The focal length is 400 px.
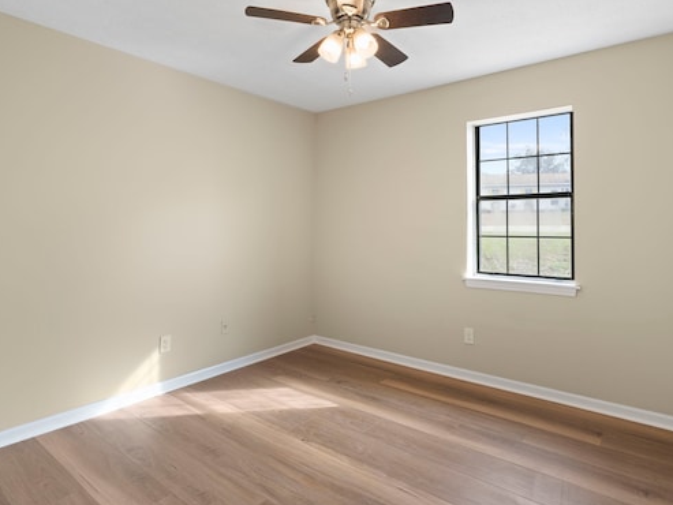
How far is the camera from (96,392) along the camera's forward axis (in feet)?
9.35

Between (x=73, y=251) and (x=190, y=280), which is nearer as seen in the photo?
(x=73, y=251)

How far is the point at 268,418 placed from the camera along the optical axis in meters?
2.75

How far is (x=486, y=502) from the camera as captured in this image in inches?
72.5

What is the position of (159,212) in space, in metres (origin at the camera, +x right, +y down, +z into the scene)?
(-1.36, -0.31, 3.18)

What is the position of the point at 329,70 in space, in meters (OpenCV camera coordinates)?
(-0.04, -1.42, 3.14)

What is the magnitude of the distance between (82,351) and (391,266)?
2.51 metres

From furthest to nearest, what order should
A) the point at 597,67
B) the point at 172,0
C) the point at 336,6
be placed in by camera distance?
the point at 597,67 → the point at 172,0 → the point at 336,6

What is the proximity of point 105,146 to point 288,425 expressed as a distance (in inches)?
89.4

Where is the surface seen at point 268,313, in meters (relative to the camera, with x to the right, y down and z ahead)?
(-0.66, 0.60, 4.02)

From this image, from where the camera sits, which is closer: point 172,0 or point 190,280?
point 172,0

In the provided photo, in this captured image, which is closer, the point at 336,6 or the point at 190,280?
the point at 336,6

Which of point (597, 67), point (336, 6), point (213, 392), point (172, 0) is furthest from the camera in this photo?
point (213, 392)

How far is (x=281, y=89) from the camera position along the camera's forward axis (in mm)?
3609

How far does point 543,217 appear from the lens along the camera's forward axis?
9.90 ft

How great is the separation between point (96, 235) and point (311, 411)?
192 cm

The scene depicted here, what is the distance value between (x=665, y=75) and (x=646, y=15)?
1.43ft

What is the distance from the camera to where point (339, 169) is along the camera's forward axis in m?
4.23

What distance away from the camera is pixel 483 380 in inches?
127

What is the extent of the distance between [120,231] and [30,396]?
1.16 meters

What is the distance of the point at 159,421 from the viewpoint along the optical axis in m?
2.74

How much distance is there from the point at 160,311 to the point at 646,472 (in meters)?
3.30

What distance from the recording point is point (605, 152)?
263 centimetres
